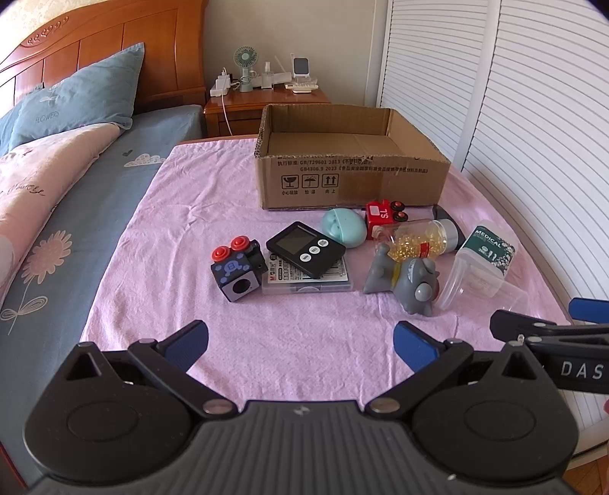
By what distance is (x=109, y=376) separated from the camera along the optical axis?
6.2 centimetres

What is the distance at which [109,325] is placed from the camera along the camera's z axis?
0.230m

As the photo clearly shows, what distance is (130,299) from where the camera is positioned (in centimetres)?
25.7

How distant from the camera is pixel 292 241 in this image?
0.964 ft

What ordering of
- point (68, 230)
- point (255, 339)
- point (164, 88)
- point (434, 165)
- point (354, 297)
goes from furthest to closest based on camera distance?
1. point (164, 88)
2. point (68, 230)
3. point (434, 165)
4. point (354, 297)
5. point (255, 339)

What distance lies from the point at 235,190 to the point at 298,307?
21.8cm

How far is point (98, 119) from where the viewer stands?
72.5 centimetres

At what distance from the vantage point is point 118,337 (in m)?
0.221

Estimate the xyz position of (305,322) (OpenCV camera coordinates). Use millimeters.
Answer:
(4, 59, 248)

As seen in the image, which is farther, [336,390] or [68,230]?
[68,230]

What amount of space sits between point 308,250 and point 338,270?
3.5 cm

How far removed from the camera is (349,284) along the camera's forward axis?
26.9 centimetres

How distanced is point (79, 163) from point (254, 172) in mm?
584

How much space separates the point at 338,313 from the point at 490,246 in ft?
0.603

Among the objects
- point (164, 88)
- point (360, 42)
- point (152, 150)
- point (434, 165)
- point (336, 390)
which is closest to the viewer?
point (336, 390)

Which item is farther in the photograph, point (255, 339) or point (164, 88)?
point (164, 88)

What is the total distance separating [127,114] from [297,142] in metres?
0.770

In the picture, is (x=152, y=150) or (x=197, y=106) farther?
(x=197, y=106)

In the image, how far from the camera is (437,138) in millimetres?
842

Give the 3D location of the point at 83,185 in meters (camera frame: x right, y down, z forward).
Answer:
(-0.577, -0.185, 0.571)

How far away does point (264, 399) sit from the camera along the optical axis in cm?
19.7

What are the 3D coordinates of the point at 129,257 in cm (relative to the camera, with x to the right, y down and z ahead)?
(-20.7, 0.2, 29.8)

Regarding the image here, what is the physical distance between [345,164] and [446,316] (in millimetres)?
201
